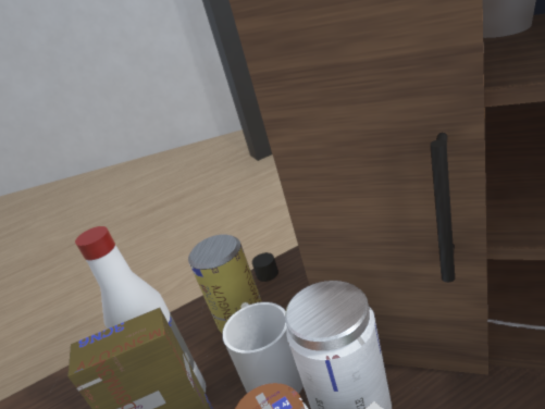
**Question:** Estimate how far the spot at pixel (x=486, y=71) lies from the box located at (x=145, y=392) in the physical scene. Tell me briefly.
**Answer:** Close to 39.6 centimetres.

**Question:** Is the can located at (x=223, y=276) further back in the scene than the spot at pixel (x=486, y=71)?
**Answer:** yes

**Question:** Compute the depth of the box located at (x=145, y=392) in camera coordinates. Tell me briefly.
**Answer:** Roughly 42.4 centimetres from the viewpoint.

